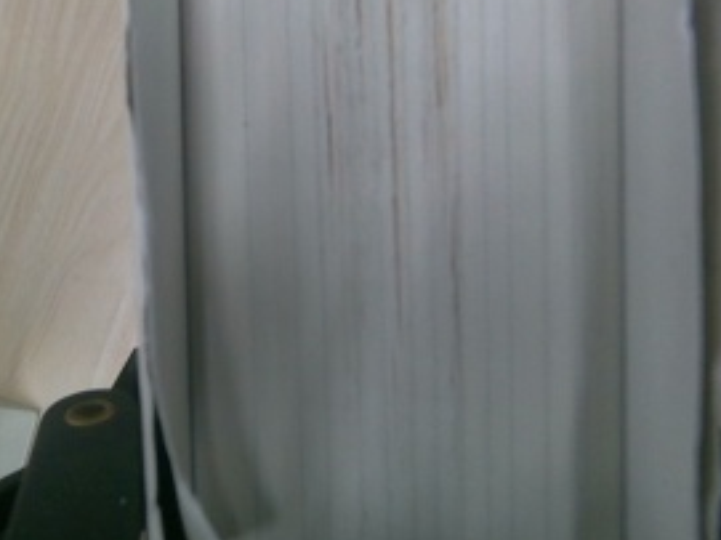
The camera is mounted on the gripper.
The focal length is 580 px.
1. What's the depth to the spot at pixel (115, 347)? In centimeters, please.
24.2 centimeters.
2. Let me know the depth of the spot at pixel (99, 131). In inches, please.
9.7 inches.
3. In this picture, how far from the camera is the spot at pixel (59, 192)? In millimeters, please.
243 millimeters.
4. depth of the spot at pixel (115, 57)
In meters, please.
0.248 meters.
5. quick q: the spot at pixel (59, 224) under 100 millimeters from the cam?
No.
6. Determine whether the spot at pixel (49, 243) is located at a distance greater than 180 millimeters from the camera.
Yes.
